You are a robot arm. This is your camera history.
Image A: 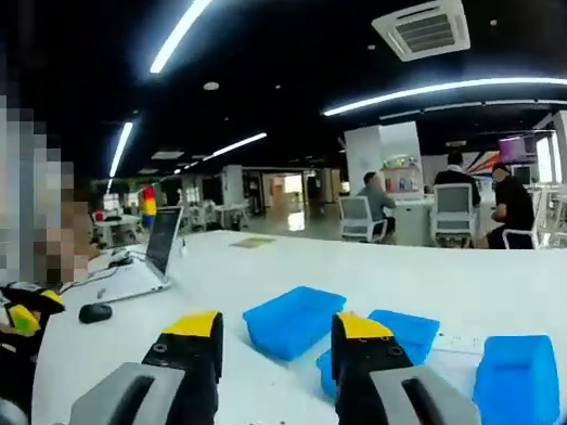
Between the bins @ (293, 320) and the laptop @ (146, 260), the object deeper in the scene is the laptop.
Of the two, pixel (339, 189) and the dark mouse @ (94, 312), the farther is pixel (339, 189).
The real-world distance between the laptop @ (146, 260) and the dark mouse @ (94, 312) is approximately 0.47 m.
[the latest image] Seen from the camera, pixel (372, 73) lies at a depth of 2.48 m.
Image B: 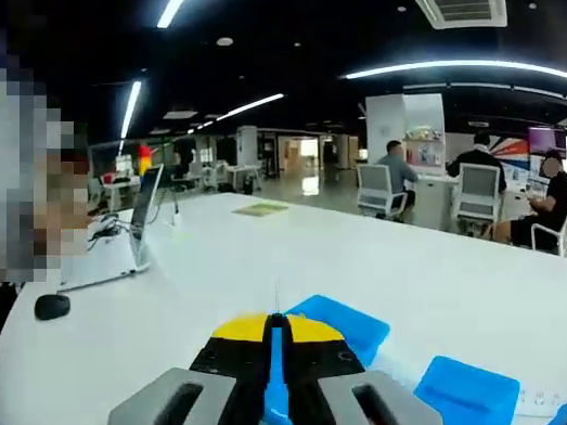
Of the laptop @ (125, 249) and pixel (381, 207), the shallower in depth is the laptop @ (125, 249).
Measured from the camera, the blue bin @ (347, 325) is 0.27 m away.
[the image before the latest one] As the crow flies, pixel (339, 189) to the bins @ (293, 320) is 4.56 m.
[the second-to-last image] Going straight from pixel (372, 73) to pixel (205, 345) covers 3.30 m.
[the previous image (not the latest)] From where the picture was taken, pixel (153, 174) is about 5.04 m away.
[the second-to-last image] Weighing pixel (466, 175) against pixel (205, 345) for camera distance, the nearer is pixel (205, 345).
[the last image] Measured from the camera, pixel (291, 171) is 4.64 m away.
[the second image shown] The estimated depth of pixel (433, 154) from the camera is 2.84 m.
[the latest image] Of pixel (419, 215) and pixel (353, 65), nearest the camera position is pixel (419, 215).
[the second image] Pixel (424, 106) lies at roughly 2.85 m from the camera.
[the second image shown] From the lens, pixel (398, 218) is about 2.59 m away.
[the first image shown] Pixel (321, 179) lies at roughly 4.76 m from the camera.
